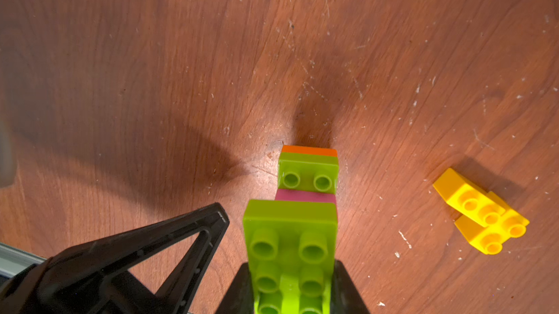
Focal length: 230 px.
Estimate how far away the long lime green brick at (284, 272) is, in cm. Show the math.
Actual size ≈ 2.9 cm
Opposite edges: (250, 271), (331, 275)
Size in pixels = √((331 - 250)² + (275 - 271)²) = 81 px
Distance from the camera = focal length × actual size / size in pixels = 230 × 2.9 / 81 = 8.2 cm
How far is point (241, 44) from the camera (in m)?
0.135
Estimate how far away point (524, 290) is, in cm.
18.3
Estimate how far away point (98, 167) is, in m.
0.179
